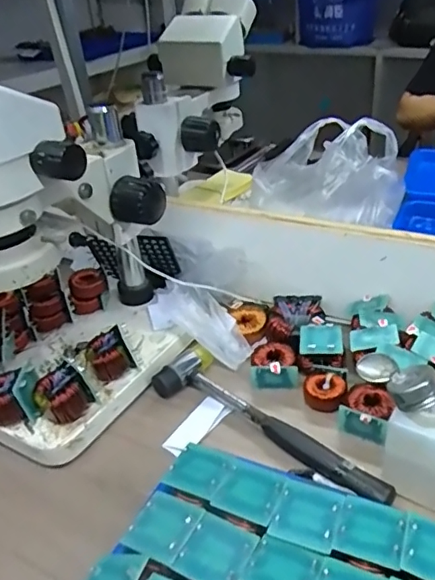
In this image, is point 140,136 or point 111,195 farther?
point 140,136

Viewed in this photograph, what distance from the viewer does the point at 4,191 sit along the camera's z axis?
1.443ft

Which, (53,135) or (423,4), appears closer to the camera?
(53,135)

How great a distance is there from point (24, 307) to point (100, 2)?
2.110 m

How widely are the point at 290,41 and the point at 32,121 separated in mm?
2026

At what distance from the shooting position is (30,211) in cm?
46.9

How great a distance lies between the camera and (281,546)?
0.382 meters

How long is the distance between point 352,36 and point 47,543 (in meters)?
2.001

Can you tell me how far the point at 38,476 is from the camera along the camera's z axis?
1.704 ft

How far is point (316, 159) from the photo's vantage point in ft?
2.333

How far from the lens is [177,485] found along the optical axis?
1.420 feet

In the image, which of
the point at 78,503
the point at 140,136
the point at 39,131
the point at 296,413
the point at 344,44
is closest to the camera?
the point at 39,131

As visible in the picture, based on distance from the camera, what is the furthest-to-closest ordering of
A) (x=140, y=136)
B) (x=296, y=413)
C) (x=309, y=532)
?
(x=140, y=136)
(x=296, y=413)
(x=309, y=532)

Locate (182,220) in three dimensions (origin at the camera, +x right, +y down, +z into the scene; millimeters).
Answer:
(-44, -92, 690)

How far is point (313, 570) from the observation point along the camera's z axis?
0.366m

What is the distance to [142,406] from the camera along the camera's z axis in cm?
58.6

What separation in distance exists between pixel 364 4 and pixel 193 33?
134.4 centimetres

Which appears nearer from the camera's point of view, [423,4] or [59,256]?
[59,256]

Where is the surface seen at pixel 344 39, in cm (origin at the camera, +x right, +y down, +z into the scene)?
(48.8, -96.9, 194.0)

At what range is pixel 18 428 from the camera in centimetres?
53.8

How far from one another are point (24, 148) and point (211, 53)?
48.1 cm

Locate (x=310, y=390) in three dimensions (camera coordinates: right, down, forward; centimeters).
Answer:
(9.7, 10.2, 54.5)

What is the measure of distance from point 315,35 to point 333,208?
154.0cm
